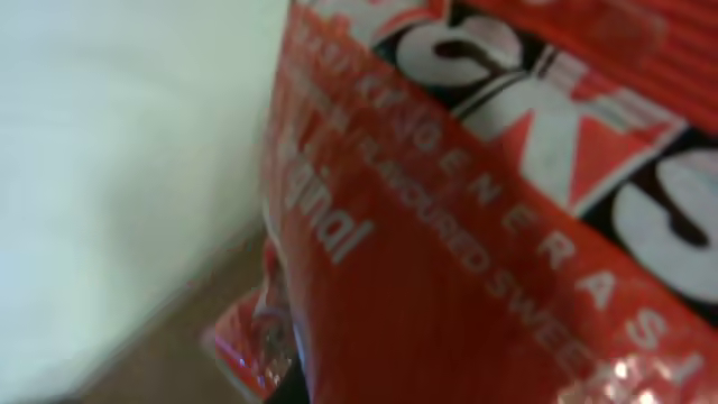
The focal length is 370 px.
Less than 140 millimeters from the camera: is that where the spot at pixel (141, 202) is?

No

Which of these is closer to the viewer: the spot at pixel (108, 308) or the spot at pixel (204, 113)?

The spot at pixel (204, 113)

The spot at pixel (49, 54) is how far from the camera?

~190 millimeters

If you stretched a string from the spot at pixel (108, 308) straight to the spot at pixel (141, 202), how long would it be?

~138 millimeters

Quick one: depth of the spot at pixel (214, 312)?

~362 millimeters

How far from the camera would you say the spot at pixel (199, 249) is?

~358 millimeters

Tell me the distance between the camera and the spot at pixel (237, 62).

~247 millimeters

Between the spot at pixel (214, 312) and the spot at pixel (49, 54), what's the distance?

~257 millimeters

